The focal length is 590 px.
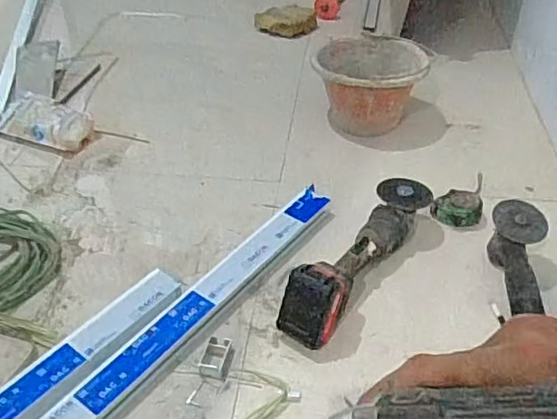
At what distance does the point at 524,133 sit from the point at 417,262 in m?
0.538

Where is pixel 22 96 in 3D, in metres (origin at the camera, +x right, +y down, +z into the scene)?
(-0.621, -0.273, 1.426)

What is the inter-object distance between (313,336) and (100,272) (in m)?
0.401

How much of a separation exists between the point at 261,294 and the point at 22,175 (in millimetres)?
624

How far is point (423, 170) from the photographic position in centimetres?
134.6

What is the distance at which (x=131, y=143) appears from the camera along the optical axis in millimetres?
1351

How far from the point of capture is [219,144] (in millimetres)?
1355

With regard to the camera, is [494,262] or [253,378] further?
[494,262]

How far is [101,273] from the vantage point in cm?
104.0

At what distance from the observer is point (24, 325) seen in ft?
3.089

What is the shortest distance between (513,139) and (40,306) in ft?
3.530

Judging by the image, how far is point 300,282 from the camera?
0.873 metres

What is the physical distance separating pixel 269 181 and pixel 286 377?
485 millimetres

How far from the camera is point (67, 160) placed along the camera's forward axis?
129.5 centimetres

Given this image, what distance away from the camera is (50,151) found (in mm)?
1310

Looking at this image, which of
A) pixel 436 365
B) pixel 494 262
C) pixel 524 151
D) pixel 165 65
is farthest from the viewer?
pixel 165 65

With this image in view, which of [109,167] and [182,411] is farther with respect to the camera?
[109,167]

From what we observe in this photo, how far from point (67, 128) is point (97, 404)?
0.714m

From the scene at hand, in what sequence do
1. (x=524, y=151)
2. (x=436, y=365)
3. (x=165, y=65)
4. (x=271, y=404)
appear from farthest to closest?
1. (x=165, y=65)
2. (x=524, y=151)
3. (x=271, y=404)
4. (x=436, y=365)

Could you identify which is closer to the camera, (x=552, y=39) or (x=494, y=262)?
(x=494, y=262)

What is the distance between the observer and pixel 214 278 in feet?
3.193

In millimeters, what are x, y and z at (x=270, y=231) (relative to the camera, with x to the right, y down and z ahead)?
(-15, 40, 1063)

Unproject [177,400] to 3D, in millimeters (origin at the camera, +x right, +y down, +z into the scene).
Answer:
(-145, 275, 852)
